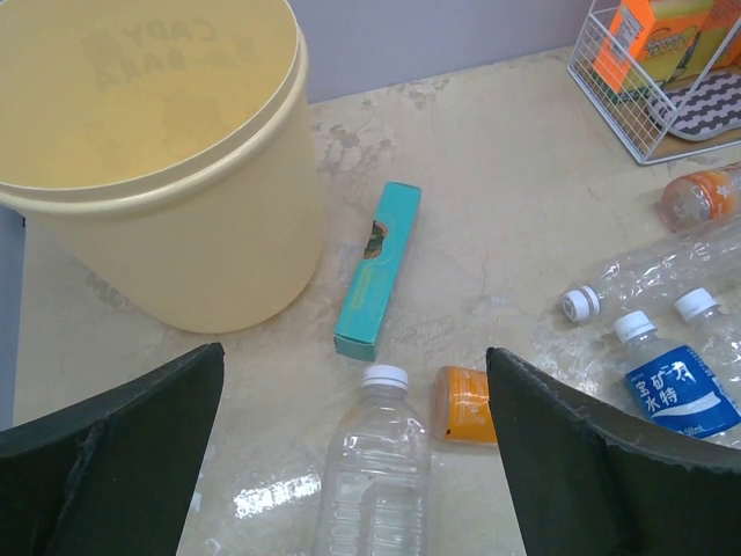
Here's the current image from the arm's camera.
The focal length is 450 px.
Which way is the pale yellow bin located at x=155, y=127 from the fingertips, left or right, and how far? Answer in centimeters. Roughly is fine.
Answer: 22 cm to the left
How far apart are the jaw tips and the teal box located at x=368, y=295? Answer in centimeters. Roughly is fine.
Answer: 28 cm
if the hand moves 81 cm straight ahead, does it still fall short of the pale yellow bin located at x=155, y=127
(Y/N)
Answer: N
